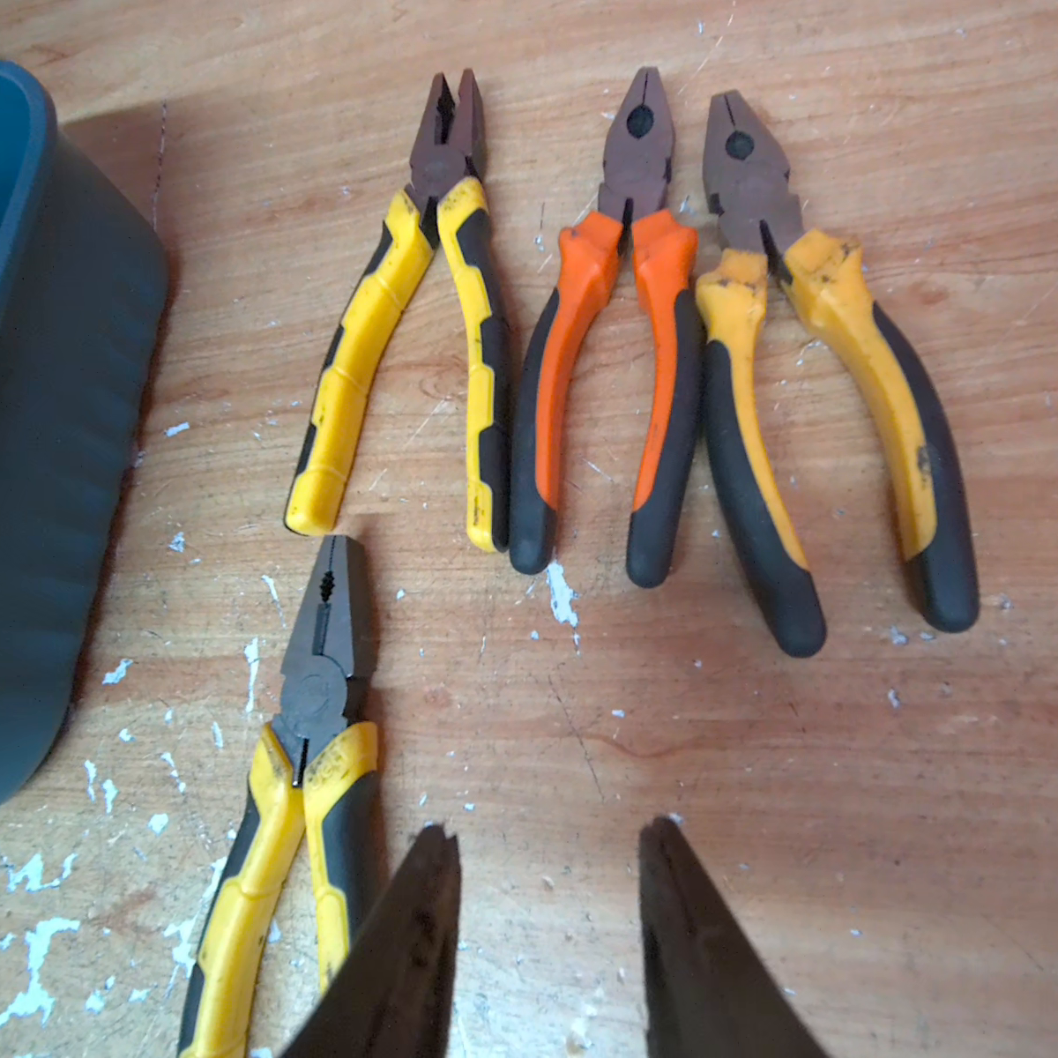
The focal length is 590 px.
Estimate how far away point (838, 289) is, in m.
0.166
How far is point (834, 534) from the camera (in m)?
0.166
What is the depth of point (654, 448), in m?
0.167
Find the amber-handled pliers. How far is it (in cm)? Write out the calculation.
Pixel: (313, 762)
Edge pixels: (248, 792), (379, 829)
Span in the image = sqrt((379 - 248)^2 + (829 - 792)^2) = 136 px
Actual span: about 3.8 cm
Distance = focal length * actual span / span in the image = 590 * 3.8 / 136 = 16.5 cm
